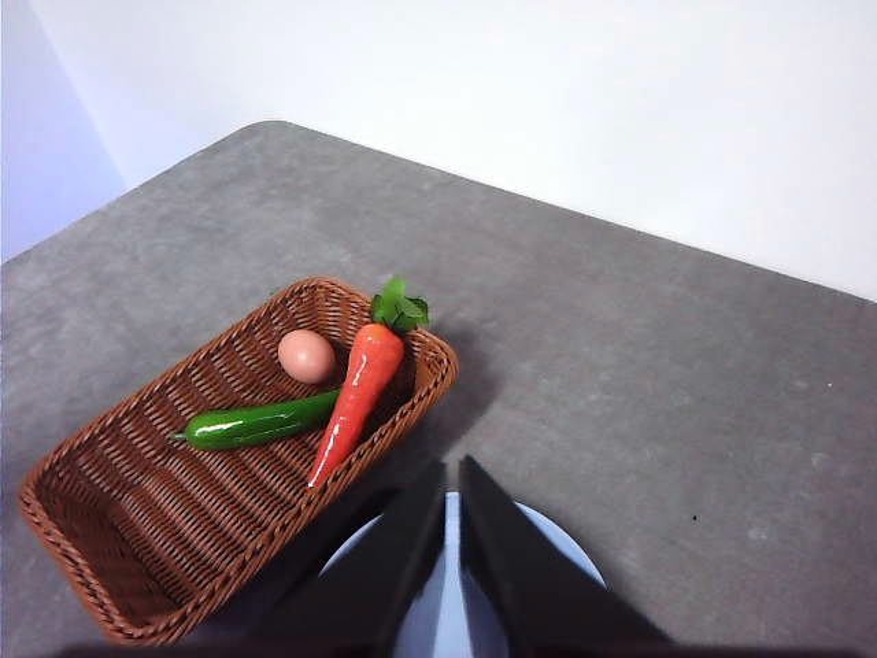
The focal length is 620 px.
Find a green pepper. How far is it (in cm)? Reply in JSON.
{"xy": [248, 425], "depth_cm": 48.3}
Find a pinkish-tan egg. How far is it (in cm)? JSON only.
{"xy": [306, 355], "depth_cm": 52.7}
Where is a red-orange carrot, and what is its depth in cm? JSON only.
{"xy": [376, 352], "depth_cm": 48.3}
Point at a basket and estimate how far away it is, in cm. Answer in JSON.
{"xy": [156, 527], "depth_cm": 46.1}
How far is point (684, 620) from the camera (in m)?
0.39
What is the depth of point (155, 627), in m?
0.36
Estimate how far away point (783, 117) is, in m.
0.53
